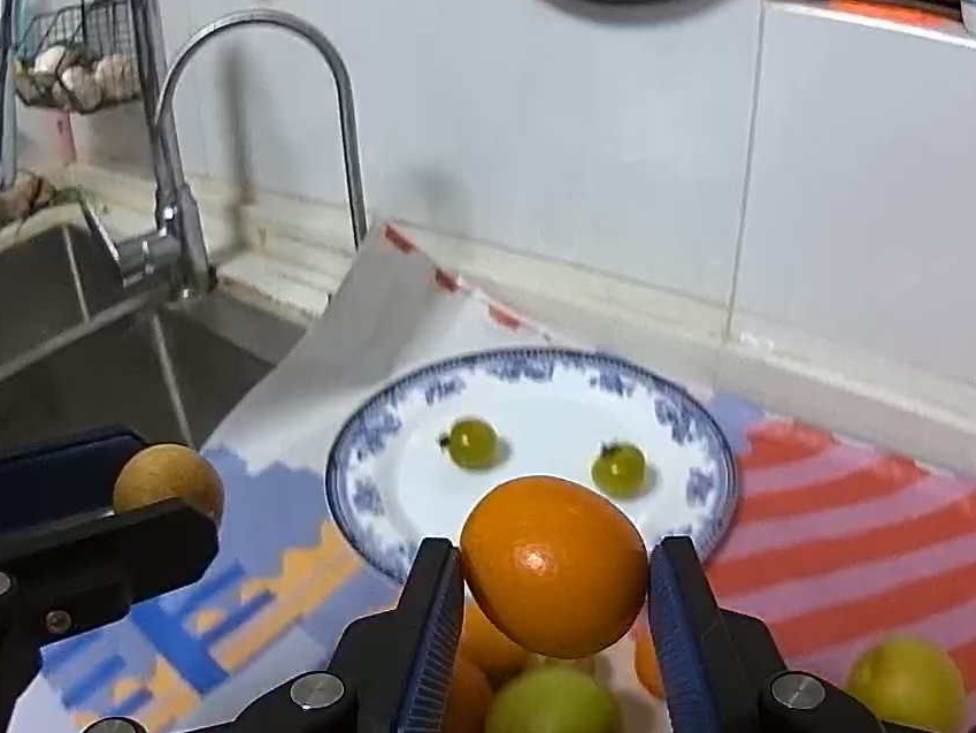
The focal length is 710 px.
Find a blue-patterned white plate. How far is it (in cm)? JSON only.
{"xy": [554, 407], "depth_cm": 43.4}
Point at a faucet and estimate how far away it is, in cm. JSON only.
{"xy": [171, 246], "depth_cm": 58.0}
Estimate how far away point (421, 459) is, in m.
0.39
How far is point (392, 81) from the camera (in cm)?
49.4
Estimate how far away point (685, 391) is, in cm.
43.0
